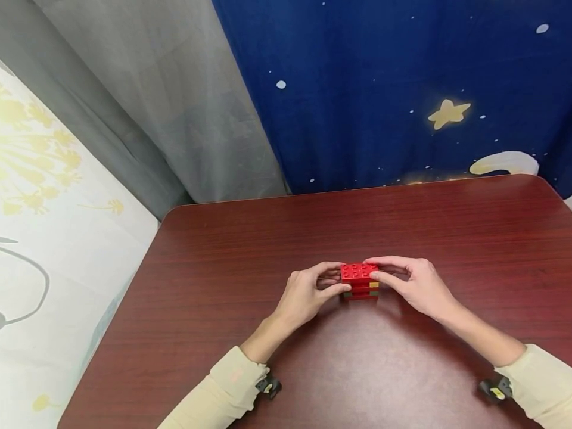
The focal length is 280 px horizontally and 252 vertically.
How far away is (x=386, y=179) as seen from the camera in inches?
28.35

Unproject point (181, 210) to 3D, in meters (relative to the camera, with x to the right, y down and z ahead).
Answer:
(-0.307, -0.015, 0.852)

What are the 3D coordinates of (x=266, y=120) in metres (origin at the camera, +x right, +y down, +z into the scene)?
(-0.040, -0.222, 0.600)

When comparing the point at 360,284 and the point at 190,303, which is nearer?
the point at 360,284

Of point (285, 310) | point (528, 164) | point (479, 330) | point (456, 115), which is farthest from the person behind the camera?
point (528, 164)

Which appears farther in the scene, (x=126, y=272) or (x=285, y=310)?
(x=126, y=272)

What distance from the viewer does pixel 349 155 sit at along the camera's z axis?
664mm

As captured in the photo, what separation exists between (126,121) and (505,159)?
0.960 metres

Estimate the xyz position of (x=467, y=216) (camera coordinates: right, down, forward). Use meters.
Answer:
(0.413, 0.005, 0.619)

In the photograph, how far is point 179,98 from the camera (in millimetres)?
591

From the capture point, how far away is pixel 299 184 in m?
0.756

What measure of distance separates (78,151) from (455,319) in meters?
0.762

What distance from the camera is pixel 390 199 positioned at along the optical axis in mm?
698

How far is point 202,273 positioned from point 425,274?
1.525 feet

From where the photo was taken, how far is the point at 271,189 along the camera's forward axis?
0.770 m

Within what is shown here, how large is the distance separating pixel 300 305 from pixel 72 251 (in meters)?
0.489

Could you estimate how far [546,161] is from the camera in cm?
60.9

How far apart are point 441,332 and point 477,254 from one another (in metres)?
0.197

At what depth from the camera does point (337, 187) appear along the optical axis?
0.758 meters

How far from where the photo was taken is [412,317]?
493 millimetres

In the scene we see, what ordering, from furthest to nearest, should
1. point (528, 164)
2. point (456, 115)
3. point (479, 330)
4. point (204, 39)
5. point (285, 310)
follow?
1. point (528, 164)
2. point (456, 115)
3. point (204, 39)
4. point (285, 310)
5. point (479, 330)

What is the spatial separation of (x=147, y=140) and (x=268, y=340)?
697 mm

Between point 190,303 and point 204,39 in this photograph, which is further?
point 190,303
